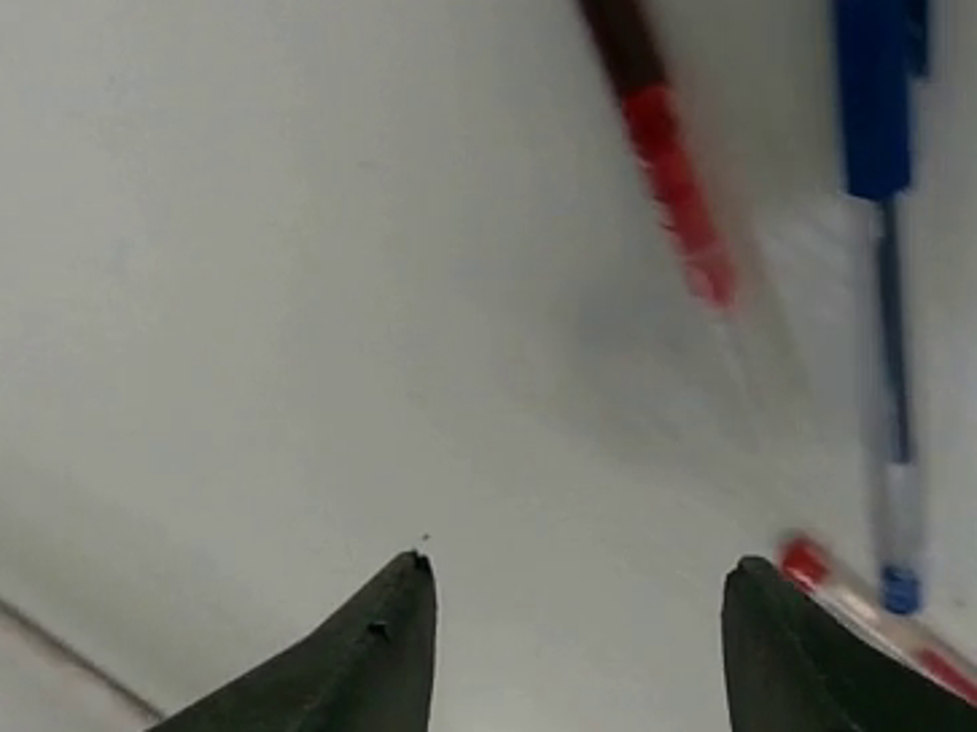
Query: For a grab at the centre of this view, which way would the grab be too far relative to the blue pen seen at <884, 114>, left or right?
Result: left
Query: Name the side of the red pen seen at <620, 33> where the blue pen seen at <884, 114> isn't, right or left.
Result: left
